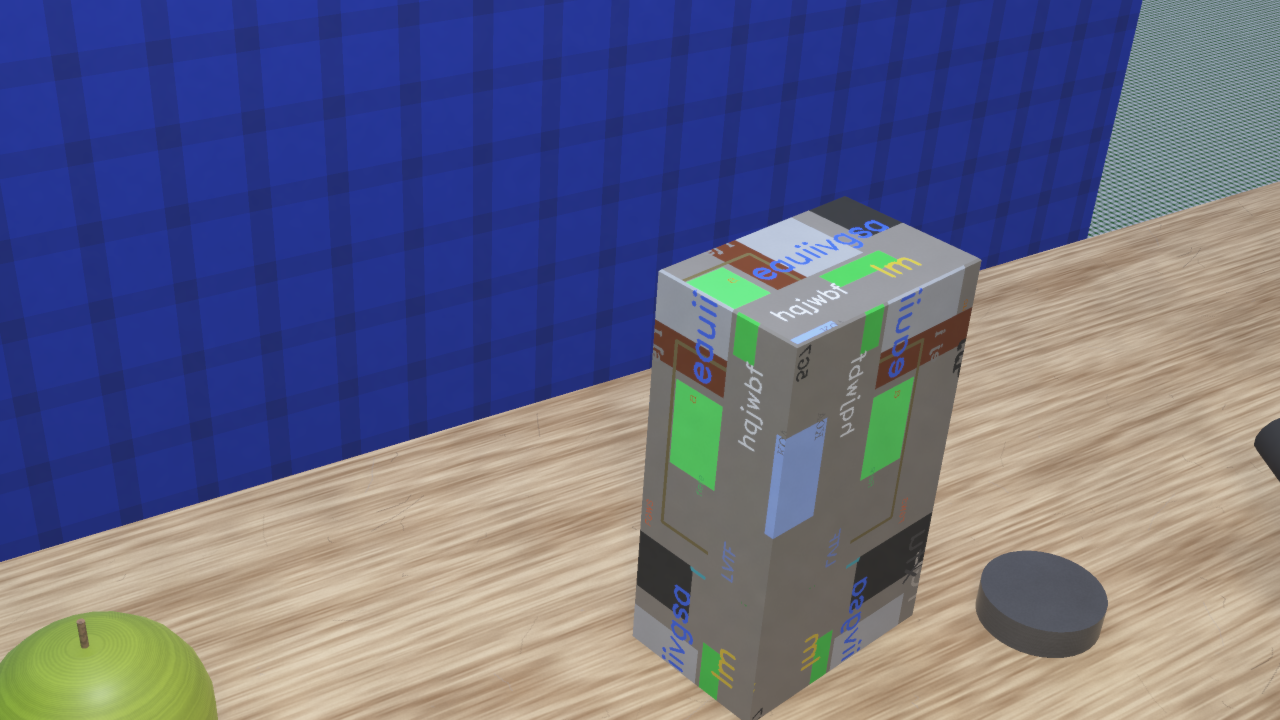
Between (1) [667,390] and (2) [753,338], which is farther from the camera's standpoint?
(1) [667,390]

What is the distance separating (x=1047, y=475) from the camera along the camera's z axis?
713 millimetres

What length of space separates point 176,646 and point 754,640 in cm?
19.6

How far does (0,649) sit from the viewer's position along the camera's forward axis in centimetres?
57.9

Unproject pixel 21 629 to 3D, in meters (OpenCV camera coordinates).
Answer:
(-0.235, 0.102, 0.588)

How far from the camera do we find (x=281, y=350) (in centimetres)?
96.1

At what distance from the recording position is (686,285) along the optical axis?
511 mm

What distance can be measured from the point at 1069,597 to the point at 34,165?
56.7 centimetres

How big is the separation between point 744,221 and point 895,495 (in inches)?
22.88

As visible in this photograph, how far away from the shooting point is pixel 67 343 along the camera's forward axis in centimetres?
87.9

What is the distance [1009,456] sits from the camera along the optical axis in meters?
0.725

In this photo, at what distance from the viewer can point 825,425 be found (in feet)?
1.682

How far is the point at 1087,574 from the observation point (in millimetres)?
631

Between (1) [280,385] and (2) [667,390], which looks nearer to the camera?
(2) [667,390]

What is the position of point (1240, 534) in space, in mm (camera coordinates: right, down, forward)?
(265, 77, 683)

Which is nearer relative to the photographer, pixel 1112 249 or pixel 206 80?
pixel 206 80

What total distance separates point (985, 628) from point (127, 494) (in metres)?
0.560
